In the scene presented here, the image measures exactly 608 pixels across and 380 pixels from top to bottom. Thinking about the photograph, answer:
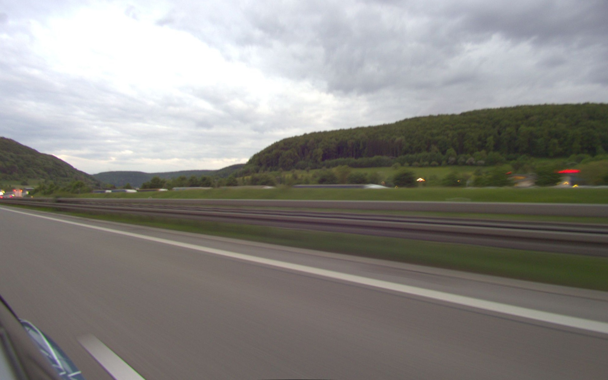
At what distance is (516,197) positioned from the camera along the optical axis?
2357 cm

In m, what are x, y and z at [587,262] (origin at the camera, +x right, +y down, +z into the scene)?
(4.74, 1.18, 5.19)

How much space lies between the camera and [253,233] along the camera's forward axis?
32.9 ft

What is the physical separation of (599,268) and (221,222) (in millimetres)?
9100

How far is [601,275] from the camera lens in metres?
4.60

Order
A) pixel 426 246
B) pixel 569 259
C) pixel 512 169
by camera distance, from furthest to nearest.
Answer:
pixel 512 169
pixel 426 246
pixel 569 259

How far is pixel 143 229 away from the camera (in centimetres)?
1347

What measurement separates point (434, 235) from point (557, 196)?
2231 centimetres

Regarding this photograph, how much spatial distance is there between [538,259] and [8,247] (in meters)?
13.3

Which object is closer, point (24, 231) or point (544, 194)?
point (24, 231)

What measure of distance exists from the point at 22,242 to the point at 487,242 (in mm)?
13113

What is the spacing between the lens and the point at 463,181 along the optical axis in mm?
68982

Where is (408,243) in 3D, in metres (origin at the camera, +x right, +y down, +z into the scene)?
(2.54, 1.24, 7.37)

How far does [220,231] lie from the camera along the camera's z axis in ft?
37.0

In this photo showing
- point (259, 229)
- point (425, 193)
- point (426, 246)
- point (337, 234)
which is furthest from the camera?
point (425, 193)

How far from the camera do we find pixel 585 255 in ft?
14.9

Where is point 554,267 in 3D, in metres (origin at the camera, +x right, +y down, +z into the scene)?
(4.11, 1.23, 5.10)

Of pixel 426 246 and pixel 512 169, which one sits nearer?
pixel 426 246

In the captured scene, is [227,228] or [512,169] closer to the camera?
[227,228]

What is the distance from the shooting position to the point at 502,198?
78.9ft

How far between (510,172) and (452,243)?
2730 inches

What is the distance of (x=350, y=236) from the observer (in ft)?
28.4

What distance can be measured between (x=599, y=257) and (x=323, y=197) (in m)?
30.4
